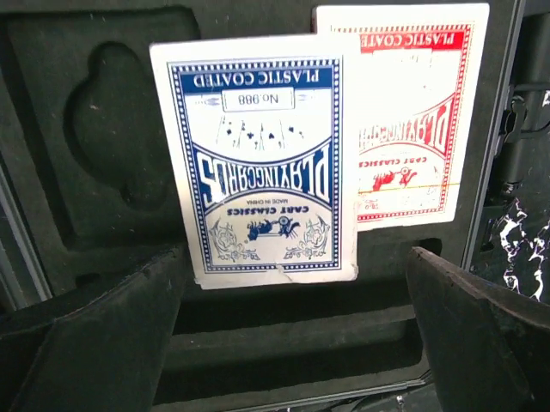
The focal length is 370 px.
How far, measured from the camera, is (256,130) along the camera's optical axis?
0.412ft

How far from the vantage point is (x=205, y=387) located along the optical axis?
0.715 ft

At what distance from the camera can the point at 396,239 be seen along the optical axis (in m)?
0.176

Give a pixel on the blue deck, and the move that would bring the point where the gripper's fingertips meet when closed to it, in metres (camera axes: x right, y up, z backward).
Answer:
[257, 159], offset (-0.014, 0.035, 0.019)

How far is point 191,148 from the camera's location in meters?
0.129

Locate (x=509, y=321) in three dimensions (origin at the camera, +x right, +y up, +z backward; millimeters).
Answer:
(49, -24, -73)

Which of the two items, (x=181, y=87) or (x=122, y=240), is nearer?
(x=181, y=87)

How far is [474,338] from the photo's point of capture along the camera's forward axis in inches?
3.47

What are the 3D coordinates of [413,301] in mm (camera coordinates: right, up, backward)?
(54, -37, -139)

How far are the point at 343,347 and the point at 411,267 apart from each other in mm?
114

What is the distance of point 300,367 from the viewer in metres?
0.226

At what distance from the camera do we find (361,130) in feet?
0.477

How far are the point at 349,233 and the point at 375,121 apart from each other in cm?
4.5

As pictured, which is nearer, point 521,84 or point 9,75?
point 9,75

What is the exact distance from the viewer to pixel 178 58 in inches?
4.62

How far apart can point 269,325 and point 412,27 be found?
14.9 centimetres

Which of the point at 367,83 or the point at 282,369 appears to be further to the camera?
the point at 282,369
